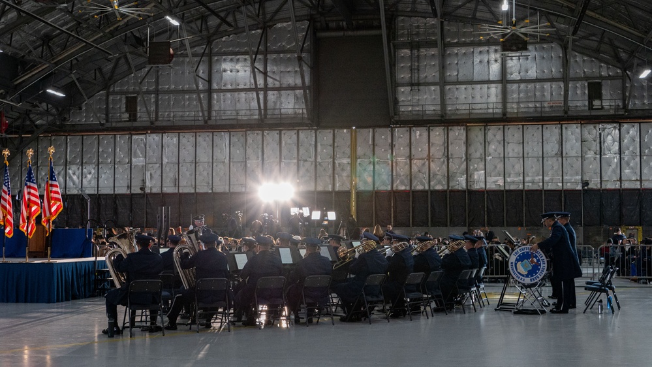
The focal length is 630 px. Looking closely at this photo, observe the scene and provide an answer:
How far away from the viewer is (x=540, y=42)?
1148 inches

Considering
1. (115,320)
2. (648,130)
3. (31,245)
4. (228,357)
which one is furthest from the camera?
(648,130)

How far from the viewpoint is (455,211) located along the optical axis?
96.6 feet

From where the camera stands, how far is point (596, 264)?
2691 centimetres

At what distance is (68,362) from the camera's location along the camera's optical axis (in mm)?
7258

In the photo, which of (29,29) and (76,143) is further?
(76,143)

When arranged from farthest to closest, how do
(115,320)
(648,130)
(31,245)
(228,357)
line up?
(648,130)
(31,245)
(115,320)
(228,357)

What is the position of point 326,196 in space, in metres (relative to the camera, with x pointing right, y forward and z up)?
(0.03, 29.98, -0.60)

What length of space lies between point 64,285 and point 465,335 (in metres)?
9.41

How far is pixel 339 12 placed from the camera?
2655 centimetres

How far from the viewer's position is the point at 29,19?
23.2m

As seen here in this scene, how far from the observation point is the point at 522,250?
1170cm

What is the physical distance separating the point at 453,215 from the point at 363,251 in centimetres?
1919

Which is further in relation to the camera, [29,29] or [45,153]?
[45,153]

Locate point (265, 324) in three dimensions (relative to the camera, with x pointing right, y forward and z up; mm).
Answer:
(-999, 10516, -2339)

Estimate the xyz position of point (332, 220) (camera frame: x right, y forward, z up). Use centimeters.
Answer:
(29, 2836, -165)

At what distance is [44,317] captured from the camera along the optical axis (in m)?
11.6

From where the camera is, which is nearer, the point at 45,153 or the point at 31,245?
the point at 31,245

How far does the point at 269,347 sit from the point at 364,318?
3361 mm

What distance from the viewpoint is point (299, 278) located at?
1062cm

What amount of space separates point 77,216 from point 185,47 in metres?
9.96

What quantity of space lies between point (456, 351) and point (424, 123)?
2235 centimetres

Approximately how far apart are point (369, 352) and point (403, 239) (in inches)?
158
